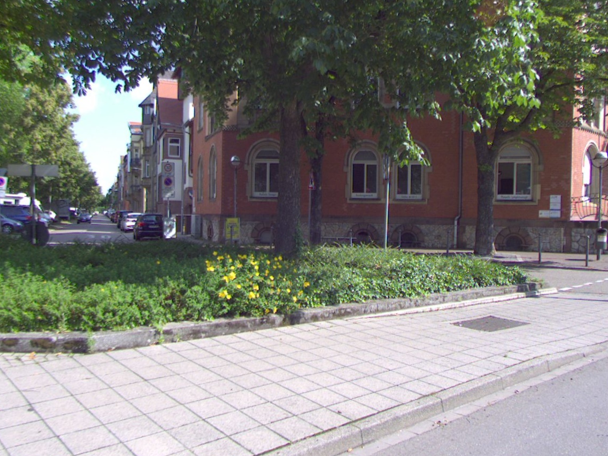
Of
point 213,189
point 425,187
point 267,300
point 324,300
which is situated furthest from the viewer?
point 213,189

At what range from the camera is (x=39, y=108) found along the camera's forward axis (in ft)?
115

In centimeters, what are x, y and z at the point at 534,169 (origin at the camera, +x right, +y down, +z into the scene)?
(982, -243, 2313)

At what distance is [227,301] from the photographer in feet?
21.1

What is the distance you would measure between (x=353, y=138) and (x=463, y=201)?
20.2ft

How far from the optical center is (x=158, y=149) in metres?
54.3

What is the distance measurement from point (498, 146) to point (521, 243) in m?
4.89

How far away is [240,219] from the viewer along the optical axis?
2444 centimetres

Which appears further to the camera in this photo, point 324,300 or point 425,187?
point 425,187

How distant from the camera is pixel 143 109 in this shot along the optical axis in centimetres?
5988

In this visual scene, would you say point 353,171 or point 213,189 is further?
point 213,189

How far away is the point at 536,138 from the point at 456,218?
455 centimetres

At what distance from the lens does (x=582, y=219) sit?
73.3ft

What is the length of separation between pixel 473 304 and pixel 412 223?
1520 centimetres

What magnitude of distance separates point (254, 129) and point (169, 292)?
16.3 m

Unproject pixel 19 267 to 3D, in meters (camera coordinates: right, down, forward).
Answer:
(-3.74, 0.50, 6.82)

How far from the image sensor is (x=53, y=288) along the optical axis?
5.36 meters

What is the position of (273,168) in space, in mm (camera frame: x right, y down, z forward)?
(-1717, -3233, 29568)

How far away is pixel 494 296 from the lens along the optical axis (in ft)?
32.5

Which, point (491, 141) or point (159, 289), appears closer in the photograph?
point (159, 289)

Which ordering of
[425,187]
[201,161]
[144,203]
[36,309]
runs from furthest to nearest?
[144,203] > [201,161] > [425,187] > [36,309]

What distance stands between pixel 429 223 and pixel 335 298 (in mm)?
17322

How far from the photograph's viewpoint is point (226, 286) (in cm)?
623
